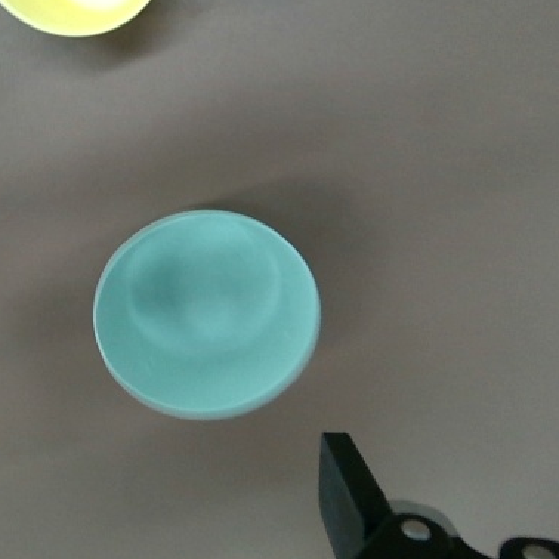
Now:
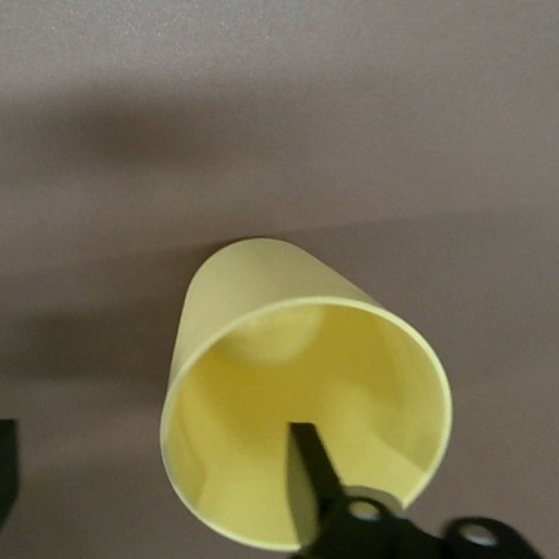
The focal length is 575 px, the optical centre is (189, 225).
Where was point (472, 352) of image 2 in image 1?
out of view
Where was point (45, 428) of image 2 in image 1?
out of view
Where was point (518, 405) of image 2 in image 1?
[340, 14]
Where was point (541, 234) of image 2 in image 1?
out of view
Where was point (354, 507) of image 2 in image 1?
on the gripper
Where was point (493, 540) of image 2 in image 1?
on the gripper
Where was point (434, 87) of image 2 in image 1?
out of view
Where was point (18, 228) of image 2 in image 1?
out of view
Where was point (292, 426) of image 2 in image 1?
on the gripper
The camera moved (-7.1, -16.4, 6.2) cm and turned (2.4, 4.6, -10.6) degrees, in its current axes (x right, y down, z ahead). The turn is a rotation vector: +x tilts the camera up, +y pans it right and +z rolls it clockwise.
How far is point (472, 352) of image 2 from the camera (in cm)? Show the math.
In image 1: out of view, so can't triangulate
Estimated depth ≈ 24.1 cm
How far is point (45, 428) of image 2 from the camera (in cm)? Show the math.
In image 1: out of view, so can't triangulate
Estimated depth ≈ 23.9 cm
